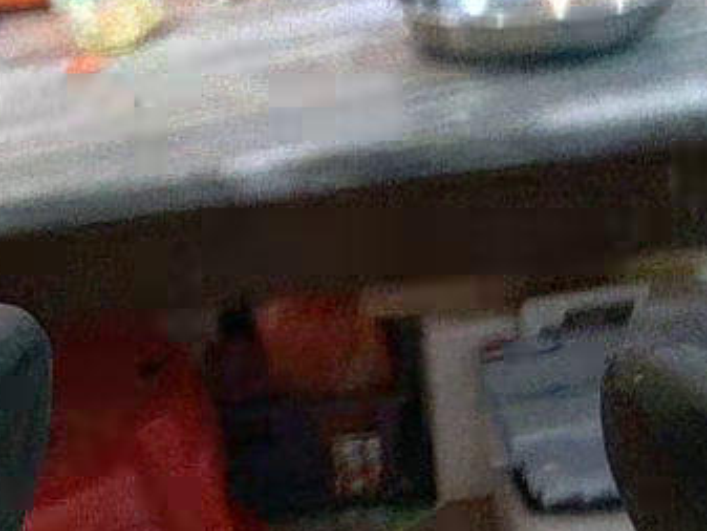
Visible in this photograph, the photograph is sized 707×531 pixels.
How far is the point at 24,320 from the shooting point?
0.091 m

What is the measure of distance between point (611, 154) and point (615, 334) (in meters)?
0.622

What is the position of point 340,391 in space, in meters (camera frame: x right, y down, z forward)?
(-0.017, 0.160, 1.077)

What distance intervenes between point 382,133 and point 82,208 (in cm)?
14.3

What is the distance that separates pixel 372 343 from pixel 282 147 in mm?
666

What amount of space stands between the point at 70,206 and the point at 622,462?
33.1 centimetres

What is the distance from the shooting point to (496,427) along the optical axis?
2.879 feet

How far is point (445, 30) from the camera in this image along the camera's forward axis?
45.1 cm

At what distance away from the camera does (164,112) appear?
0.467 m

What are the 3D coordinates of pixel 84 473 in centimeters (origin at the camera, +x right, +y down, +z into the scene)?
(-19.9, 15.4, 60.9)

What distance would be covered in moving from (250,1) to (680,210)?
1.248 ft

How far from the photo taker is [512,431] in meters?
0.861

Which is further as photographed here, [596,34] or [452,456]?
[452,456]

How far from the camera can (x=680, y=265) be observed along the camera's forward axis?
105.6cm

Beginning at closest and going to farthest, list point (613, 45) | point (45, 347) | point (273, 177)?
point (45, 347)
point (273, 177)
point (613, 45)

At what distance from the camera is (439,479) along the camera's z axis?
1.095 metres

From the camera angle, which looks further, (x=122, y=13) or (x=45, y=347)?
(x=122, y=13)

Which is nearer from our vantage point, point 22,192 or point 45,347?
point 45,347

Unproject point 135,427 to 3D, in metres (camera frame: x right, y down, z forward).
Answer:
(-0.168, 0.125, 0.640)

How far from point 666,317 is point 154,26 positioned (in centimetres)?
66.0

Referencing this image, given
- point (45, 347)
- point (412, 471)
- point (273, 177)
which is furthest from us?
point (412, 471)

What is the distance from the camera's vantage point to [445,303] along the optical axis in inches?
38.73

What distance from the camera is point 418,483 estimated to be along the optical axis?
1.138 m
